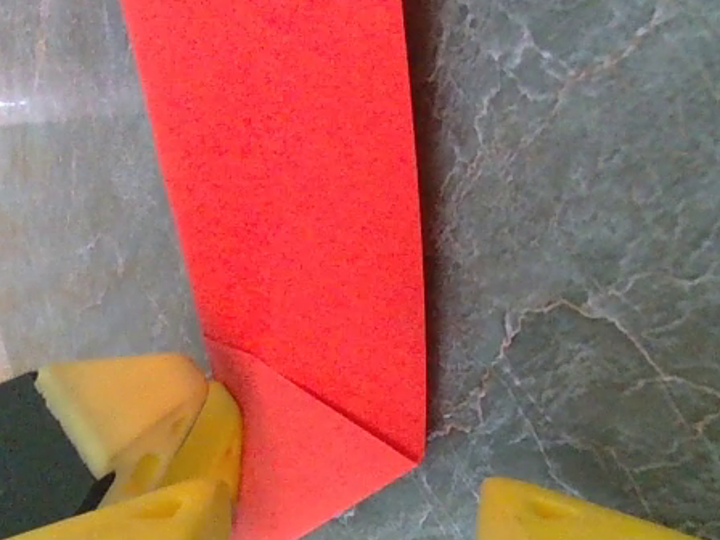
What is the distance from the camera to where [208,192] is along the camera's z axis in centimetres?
15.4

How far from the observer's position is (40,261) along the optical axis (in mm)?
358

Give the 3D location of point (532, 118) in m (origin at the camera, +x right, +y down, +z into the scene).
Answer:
(0.024, -0.021, 0.088)

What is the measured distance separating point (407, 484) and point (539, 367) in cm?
4.9

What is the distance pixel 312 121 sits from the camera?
0.120m

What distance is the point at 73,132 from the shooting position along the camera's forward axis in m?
0.254

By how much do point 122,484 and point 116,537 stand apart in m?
0.080

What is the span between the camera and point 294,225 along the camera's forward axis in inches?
5.25

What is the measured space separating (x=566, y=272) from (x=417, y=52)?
0.140ft

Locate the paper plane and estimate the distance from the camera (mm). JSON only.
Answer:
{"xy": [283, 166], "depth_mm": 130}

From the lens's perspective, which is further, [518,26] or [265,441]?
[265,441]

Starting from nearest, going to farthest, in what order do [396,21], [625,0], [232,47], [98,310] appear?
[625,0] < [396,21] < [232,47] < [98,310]

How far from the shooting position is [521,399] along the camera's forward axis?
10.2 cm

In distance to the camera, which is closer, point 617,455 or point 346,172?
point 617,455

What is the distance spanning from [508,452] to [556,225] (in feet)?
0.136

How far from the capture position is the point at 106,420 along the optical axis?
14.5 cm

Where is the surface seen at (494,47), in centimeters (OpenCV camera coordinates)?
(1.9, -3.2, 9.0)

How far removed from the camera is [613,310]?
3.37 inches
